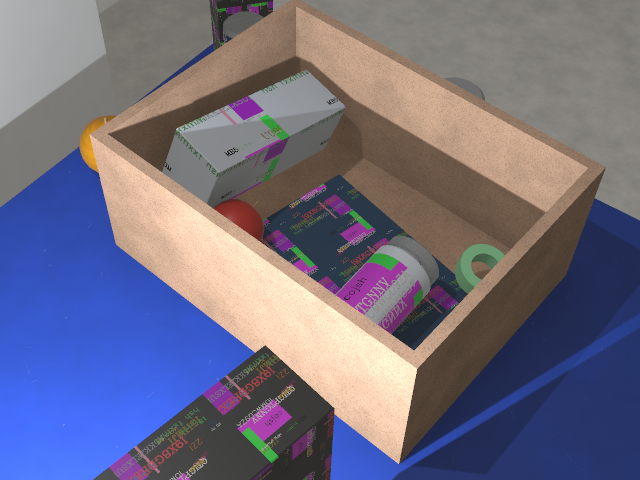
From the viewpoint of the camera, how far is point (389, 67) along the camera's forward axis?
3.236ft

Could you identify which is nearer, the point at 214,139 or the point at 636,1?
the point at 214,139

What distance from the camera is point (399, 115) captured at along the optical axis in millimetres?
1023

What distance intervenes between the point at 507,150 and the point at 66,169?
520mm

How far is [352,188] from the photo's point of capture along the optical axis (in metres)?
1.050

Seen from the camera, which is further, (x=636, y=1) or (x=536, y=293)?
(x=636, y=1)

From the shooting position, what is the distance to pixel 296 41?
106.9cm

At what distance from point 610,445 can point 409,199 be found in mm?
357

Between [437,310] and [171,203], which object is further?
[437,310]

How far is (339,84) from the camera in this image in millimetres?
1062

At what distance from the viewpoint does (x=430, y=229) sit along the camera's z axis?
104.5 centimetres

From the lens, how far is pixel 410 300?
0.888 meters

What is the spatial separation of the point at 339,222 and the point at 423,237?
0.099 metres

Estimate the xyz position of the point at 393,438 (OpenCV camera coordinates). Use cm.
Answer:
(6.7, 18.1, 83.9)

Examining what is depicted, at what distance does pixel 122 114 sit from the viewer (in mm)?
914

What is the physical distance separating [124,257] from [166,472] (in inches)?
21.19

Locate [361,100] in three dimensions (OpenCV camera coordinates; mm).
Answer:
(48, -160, 1052)
